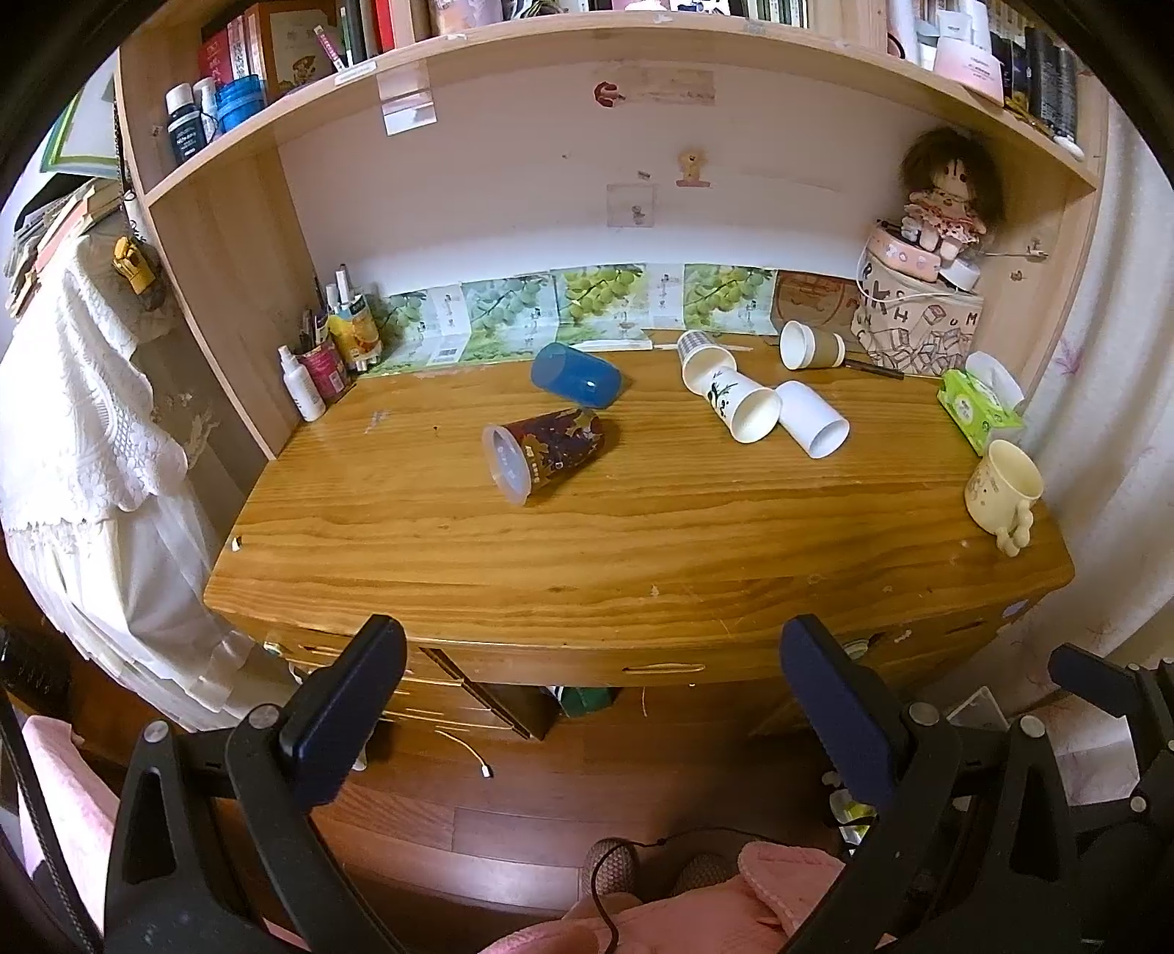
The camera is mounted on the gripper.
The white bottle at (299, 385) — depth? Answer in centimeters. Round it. 58 centimeters.
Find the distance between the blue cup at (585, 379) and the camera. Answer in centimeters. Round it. 55 centimeters.
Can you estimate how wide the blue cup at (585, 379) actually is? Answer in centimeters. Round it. 7 centimeters.
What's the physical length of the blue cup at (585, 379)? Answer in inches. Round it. 5 inches.
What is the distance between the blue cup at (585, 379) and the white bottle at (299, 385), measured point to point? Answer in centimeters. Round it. 44 centimeters.
